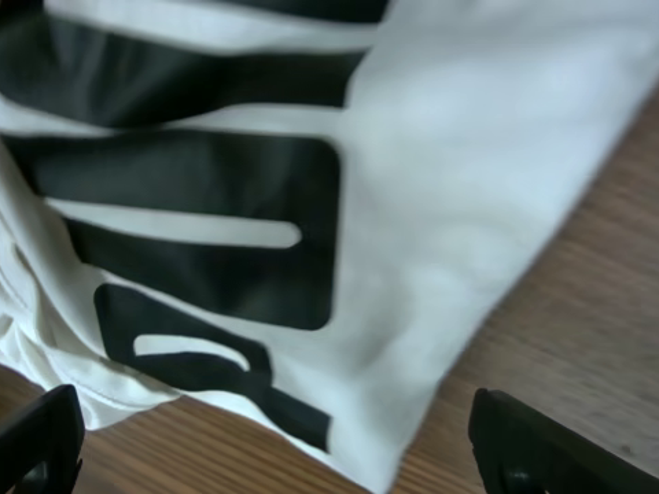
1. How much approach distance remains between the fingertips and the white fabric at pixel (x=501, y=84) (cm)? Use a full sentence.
In the pointing direction, the distance still to close between the jaws and the white fabric at pixel (x=501, y=84) is 5.6 cm.
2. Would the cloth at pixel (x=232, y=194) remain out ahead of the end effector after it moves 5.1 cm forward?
Yes
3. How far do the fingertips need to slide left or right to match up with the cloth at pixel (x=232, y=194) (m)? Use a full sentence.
Measured sideways from the fingers, the position of the cloth at pixel (x=232, y=194) is 0.019 m left.
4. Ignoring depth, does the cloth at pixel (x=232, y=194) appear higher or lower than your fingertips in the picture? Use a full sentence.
The cloth at pixel (x=232, y=194) is higher in the picture.
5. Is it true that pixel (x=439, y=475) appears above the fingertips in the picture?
No.
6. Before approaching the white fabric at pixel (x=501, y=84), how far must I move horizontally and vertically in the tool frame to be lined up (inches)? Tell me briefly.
The gripper should go 2.3 in right and 2.4 in up.
